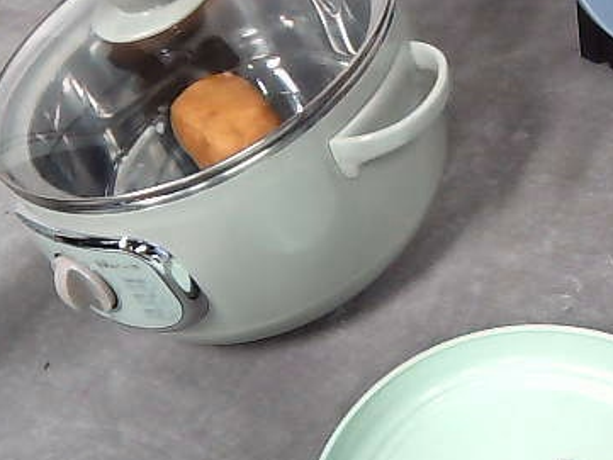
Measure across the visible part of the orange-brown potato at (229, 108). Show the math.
True size ~ 5.4 cm
Edge pixels: (181, 143), (256, 90)
Size in the image = sqrt((256 - 181)**2 + (143 - 90)**2) = 92 px
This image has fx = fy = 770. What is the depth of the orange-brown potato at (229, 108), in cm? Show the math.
Depth = focal length * true size / size in the image = 770 * 5.4 / 92 = 45.2 cm
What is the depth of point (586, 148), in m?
0.461
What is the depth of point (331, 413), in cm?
41.2
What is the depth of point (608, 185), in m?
0.439
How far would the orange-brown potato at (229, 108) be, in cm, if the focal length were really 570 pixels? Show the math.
Depth = focal length * true size / size in the image = 570 * 5.4 / 92 = 33.5 cm
